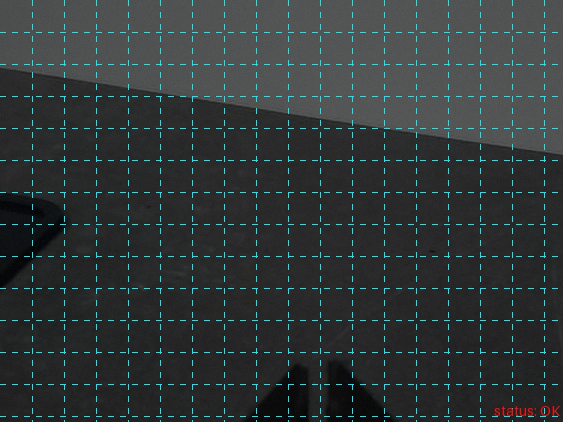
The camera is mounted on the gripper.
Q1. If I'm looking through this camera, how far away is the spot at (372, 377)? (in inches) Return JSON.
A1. {"value_in": 12.7}

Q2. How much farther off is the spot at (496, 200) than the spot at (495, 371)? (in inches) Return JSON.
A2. {"value_in": 8.8}

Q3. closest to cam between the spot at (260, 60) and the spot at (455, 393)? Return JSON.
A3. {"value": "spot at (455, 393)"}

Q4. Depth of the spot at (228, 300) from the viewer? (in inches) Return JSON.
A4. {"value_in": 14.7}

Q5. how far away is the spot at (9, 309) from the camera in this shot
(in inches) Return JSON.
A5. {"value_in": 13.6}

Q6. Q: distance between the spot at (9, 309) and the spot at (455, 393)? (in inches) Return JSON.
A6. {"value_in": 10.0}

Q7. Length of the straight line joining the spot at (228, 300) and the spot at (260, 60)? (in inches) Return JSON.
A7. {"value_in": 15.8}

